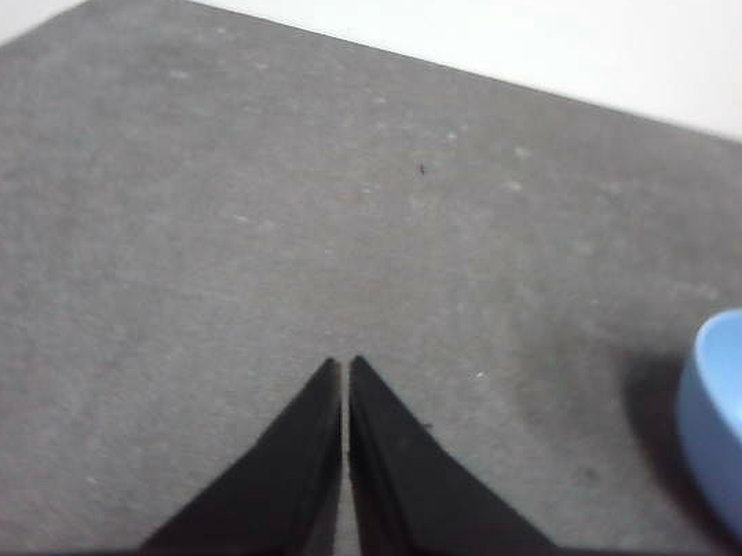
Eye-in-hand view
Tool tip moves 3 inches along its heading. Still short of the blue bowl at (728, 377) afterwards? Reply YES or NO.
YES.
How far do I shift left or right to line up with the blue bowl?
7.3 inches to the right.
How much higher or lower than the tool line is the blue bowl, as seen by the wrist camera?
4.1 inches down.
